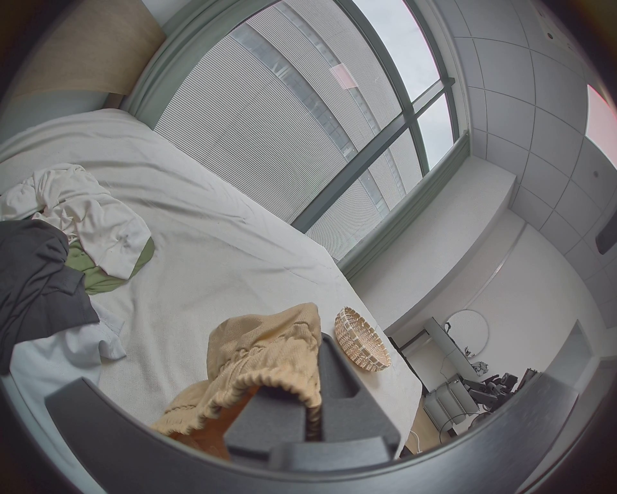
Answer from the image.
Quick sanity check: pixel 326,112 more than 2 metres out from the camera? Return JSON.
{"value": false}
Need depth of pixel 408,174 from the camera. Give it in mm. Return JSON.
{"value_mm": 1631}
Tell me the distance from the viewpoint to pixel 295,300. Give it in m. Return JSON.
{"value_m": 0.554}
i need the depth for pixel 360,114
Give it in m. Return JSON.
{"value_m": 1.136}
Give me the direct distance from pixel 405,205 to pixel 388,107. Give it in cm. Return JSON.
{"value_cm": 103.5}
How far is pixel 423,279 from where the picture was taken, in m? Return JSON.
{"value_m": 1.645}
